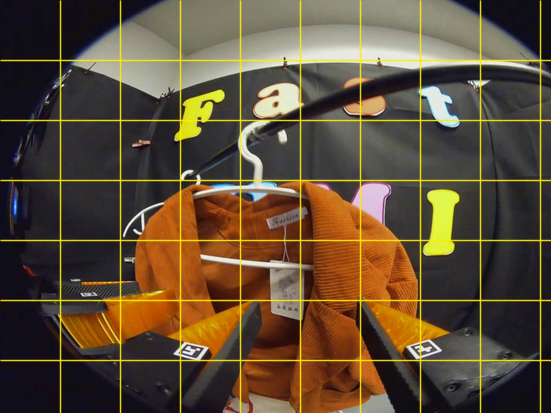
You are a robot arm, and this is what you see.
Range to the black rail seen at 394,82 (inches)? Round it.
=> 4in
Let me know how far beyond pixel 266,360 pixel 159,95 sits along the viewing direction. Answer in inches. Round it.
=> 31in
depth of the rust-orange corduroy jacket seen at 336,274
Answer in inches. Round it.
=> 7in
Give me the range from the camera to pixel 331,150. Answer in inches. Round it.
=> 29in
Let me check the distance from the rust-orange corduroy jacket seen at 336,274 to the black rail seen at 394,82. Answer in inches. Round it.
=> 8in
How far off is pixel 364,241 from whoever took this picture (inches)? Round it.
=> 8in
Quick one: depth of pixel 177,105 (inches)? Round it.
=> 37in
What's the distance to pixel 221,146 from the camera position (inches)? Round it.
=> 34in
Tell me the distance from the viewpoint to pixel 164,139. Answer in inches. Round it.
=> 37in
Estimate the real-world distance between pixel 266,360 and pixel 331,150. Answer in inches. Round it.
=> 31in
